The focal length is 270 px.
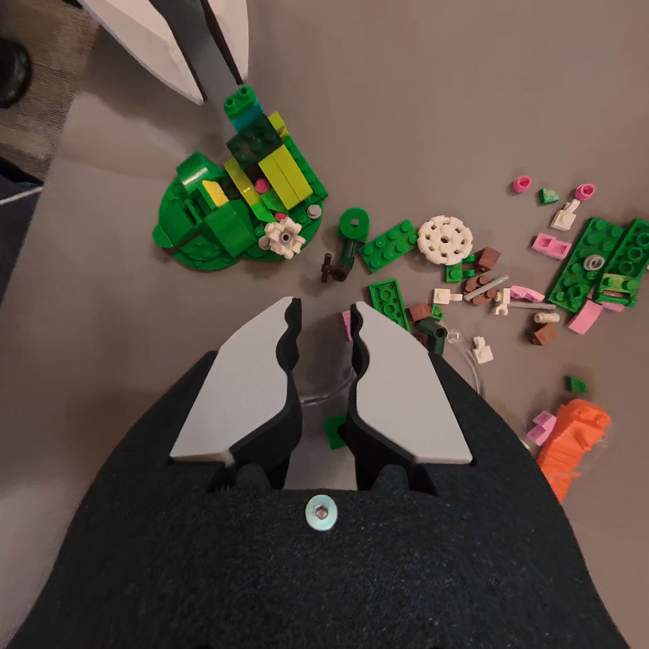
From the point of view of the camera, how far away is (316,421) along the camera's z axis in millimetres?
160

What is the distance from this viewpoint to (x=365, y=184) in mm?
156

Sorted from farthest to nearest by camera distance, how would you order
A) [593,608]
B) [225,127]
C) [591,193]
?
[225,127] > [591,193] > [593,608]

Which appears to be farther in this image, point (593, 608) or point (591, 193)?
point (591, 193)

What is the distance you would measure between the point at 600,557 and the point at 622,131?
0.22 metres

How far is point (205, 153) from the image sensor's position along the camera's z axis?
16.6 cm

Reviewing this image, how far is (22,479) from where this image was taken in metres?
0.18

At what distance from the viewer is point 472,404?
0.246ft

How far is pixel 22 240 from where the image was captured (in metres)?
0.20

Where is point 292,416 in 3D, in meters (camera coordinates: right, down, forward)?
(-0.009, 0.025, 0.074)

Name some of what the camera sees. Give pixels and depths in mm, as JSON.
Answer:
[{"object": "build", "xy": [224, 224], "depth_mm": 149}, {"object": "dark stem", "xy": [353, 221], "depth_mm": 156}]

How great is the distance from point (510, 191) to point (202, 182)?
0.545ft

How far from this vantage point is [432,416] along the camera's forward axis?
0.07 m

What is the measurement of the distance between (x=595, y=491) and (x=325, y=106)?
10.14 inches

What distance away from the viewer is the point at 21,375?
179mm

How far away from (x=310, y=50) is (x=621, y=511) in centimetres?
30.5

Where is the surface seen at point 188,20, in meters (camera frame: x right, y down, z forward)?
(-0.083, -0.185, 0.166)

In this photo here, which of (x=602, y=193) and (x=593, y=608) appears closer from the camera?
(x=593, y=608)
